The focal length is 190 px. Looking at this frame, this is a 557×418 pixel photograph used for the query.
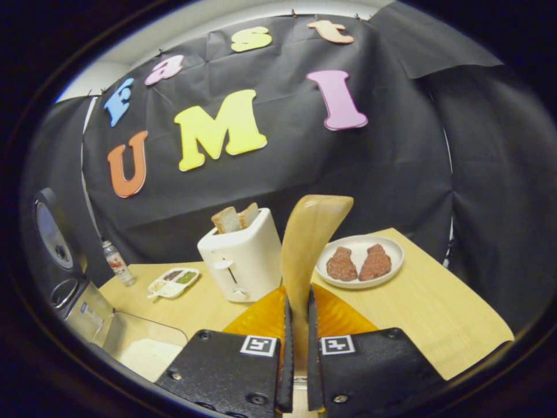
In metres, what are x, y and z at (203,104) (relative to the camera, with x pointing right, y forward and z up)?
(-0.331, 0.628, 0.497)

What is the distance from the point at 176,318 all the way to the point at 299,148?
685 mm

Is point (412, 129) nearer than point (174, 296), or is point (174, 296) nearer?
point (174, 296)

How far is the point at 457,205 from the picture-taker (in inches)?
20.94

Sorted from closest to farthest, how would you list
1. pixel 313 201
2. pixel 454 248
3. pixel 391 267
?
pixel 313 201 → pixel 391 267 → pixel 454 248

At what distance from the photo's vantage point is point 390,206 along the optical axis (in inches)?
25.04

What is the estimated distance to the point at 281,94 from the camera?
23.37 inches

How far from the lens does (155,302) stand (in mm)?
375

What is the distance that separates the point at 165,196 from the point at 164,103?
509mm

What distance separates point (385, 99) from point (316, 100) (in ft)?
0.944

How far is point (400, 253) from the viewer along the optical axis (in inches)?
14.03

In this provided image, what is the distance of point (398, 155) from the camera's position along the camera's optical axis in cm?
58.0

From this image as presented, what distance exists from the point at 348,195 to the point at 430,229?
0.448 metres

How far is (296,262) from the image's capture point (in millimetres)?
94

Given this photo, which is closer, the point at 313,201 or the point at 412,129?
the point at 313,201

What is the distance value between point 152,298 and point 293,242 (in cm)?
56.7

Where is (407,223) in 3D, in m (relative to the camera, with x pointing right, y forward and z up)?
(0.536, 0.644, -0.068)

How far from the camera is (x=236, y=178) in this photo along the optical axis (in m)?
0.673

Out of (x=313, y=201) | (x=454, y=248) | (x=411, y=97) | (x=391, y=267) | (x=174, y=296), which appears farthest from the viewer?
(x=454, y=248)

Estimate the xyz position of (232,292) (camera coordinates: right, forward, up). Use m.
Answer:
(-0.102, 0.354, -0.199)

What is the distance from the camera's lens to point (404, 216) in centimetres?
63.8

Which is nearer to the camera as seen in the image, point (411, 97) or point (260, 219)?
point (260, 219)

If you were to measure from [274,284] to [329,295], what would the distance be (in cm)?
29.4
